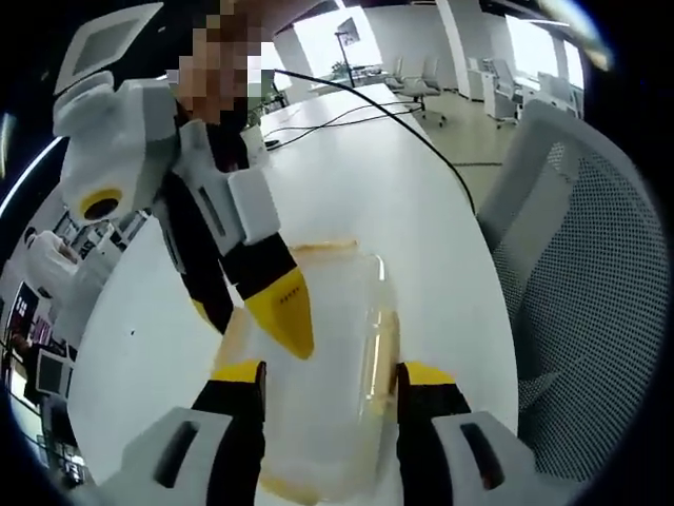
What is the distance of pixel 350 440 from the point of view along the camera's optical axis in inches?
5.31

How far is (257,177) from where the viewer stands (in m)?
0.089

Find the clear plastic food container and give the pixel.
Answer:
(337, 358)

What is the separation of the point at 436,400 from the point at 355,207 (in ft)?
0.929

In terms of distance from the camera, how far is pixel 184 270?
0.131 meters

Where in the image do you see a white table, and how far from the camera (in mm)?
[358,179], 365 mm

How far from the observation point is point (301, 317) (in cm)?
11.2

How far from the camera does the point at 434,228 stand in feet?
0.815

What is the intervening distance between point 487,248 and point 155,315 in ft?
1.713

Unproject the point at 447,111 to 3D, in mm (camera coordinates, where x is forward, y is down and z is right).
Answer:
(2594, -2378, 1818)

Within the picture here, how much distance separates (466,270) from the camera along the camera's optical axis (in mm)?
201

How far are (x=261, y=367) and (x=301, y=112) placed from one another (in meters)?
1.297

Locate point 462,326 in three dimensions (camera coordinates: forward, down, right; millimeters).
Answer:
(168, 58, 116)

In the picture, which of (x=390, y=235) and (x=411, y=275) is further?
(x=390, y=235)

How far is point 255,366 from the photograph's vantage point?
0.320 feet

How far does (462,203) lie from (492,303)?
151 millimetres

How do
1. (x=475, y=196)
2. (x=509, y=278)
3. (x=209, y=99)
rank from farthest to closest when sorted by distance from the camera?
(x=475, y=196) > (x=509, y=278) > (x=209, y=99)

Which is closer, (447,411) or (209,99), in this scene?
(447,411)

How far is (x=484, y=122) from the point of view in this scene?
83.21 inches
